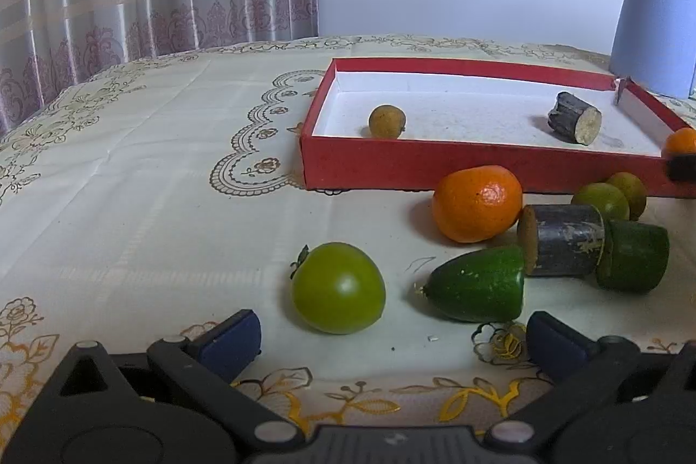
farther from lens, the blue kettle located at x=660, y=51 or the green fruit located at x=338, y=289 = blue kettle
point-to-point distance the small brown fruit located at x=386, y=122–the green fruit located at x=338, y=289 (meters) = 0.166
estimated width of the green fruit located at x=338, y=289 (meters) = 0.035
